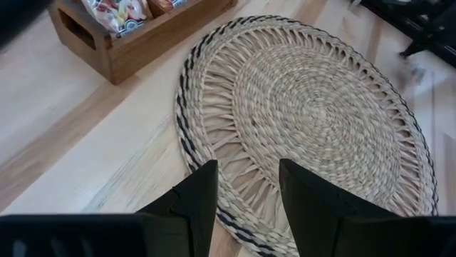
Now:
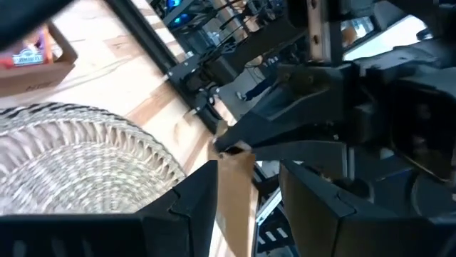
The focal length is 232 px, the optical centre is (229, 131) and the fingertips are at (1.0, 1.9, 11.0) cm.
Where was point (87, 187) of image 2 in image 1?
[291, 80]
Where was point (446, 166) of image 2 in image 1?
out of view
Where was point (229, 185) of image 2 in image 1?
out of view
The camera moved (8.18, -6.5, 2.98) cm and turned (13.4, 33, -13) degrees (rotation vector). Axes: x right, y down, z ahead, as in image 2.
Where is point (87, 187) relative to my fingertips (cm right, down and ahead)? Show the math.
In image 1: (291, 80)
Lens distortion: small
Corrected for the turn = (291, 80) rotated by (-13.4, -33, 13) degrees = (158, 135)
Shift in x = 158 − 87 = 71 px
Pixels from centre = 158 − 229 = -71 px
Depth = (focal length × move right − pixels from centre × move ahead) / shift = (232 × 8.18 − (-71) × 2.98) / 71 = (1897.76 − (-211.58)) / 71 = 2109.34 / 71 = 29.7 cm
Right of the camera ≈ -18.3 cm
Down from the camera ≈ 7.3 cm
Offset = (right, down, depth) − fingertips = (-18.3, 7.3, 29.7) − (1.0, 1.9, 11.0) = (-19.3, 5.4, 18.7) cm
Between the fingers? no
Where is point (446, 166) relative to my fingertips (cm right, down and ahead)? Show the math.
In image 1: out of view, so can't triangulate
Depth ≈ 10.9 cm
Right of the camera ≈ 10.4 cm
Down from the camera ≈ 1.7 cm
Offset = (right, down, depth) − fingertips = (10.4, 1.7, 10.9) − (1.0, 1.9, 11.0) = (9.4, -0.2, -0.1) cm
Between the fingers? no
